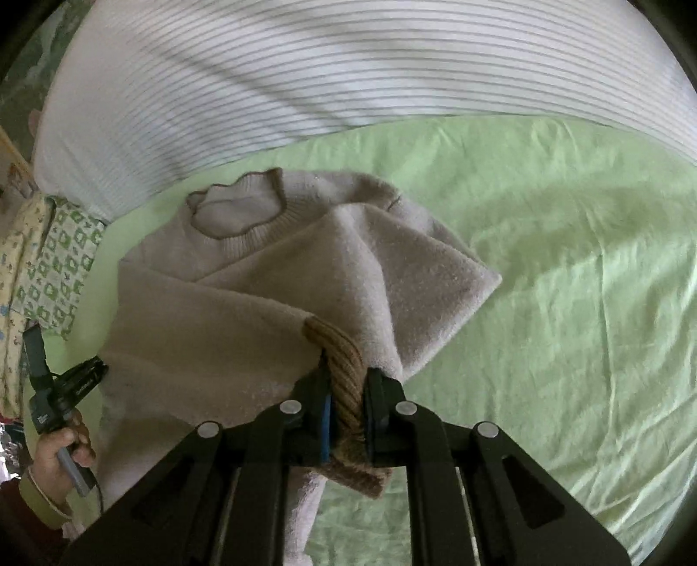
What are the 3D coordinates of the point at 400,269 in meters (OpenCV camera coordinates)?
(0.033, -0.011, 0.163)

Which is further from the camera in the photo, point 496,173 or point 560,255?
point 496,173

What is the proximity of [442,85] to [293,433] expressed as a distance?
262 mm

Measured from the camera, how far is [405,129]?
207mm

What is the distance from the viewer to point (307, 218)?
0.747ft

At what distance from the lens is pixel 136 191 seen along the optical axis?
322 mm

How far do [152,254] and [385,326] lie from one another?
349mm

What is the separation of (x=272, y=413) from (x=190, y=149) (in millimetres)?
326

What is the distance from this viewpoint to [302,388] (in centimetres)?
8.8

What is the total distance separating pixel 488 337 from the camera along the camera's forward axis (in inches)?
5.75

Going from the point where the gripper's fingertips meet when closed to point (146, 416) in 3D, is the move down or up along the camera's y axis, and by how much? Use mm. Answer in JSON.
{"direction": "down", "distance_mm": 95}

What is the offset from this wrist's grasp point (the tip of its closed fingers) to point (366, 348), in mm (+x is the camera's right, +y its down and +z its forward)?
(7, -11, -19)

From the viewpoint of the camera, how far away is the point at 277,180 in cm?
23.8

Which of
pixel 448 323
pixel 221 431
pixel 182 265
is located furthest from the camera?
pixel 182 265

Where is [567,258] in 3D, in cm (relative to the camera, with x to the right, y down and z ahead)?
(15.4, -2.1, 14.1)

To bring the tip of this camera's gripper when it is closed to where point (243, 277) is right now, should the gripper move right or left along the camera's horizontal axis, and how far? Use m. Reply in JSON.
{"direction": "left", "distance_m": 0.096}

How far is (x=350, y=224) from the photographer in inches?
6.92

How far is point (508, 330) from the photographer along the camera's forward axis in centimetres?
14.2

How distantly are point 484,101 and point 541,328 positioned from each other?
199 millimetres

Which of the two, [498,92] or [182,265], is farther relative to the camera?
[182,265]

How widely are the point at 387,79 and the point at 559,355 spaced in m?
0.247

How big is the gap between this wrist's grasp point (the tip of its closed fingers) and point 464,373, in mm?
71

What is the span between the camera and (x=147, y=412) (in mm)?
196

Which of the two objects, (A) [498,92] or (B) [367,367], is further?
(A) [498,92]

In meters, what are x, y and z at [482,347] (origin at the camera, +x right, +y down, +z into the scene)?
(0.081, 0.036, 0.145)

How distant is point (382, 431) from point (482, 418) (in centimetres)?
9.2

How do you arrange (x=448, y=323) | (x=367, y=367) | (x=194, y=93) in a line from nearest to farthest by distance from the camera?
(x=367, y=367) < (x=448, y=323) < (x=194, y=93)
